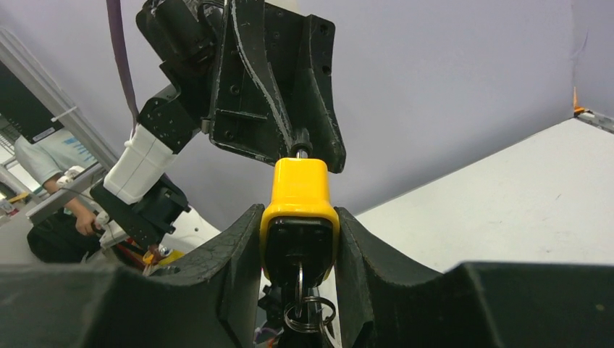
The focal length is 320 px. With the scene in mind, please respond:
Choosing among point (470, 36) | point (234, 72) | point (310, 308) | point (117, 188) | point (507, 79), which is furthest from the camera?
point (507, 79)

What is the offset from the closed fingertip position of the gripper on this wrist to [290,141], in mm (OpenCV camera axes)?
(-4, -35, 13)

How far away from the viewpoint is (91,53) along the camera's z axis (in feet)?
1.96

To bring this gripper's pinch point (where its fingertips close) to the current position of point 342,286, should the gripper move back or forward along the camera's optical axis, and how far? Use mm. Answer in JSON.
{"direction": "back", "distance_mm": 39}

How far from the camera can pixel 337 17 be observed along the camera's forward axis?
2.051 ft

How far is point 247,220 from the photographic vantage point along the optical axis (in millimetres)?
120

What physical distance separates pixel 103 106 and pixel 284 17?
59.0 centimetres

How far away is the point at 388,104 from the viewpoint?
72.7 cm

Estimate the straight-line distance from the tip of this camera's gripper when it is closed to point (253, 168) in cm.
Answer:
63.7

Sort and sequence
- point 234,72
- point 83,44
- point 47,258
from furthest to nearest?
point 47,258
point 83,44
point 234,72

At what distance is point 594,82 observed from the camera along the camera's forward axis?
2.299 feet

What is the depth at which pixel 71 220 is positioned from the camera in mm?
2232

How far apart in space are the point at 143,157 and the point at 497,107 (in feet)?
2.55

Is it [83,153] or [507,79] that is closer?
[507,79]

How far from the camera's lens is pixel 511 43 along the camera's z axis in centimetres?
68.7

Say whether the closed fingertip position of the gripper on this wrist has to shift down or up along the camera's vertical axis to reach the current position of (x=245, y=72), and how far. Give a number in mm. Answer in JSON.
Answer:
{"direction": "up", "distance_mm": 84}

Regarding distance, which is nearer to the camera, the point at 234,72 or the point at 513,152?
the point at 234,72

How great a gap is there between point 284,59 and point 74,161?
6.048 ft

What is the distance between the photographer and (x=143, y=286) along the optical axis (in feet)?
0.14

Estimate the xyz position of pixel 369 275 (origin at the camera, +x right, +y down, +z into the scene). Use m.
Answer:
(0.015, 0.023, 0.073)

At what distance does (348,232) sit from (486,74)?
2.528 ft

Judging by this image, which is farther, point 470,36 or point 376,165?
point 376,165

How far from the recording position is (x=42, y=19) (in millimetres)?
563

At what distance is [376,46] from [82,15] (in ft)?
1.85

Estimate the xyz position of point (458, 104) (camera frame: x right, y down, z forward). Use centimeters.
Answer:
(36.6, -16.5, 74.4)

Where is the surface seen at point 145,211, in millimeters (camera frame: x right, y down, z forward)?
(-249, 59, 488)

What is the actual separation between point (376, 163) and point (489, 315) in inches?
31.00
